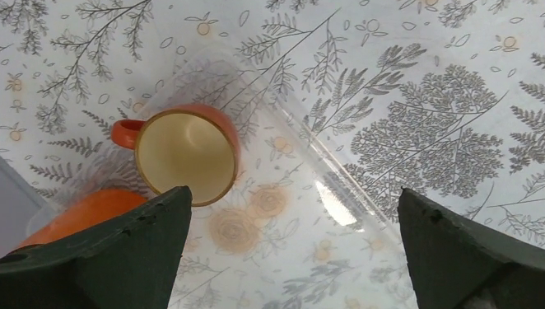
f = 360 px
Query: What's the range from the camera to pixel 43,16? In cm, please.
Result: 25.7 cm.
Query: Distance of pixel 433,222 relative to pixel 221,242? In cm, please.
Result: 23.1 cm.
Query: Pixel 221,242: how much farther than pixel 433,222? In cm, please.
Result: 20.4 cm.
Query: I need to know: is pixel 368,74 over 20 cm from the camera?
Result: Yes.
Query: Which is at a greater distance from the camera, pixel 256,222 or pixel 155,260?
Result: Pixel 256,222.
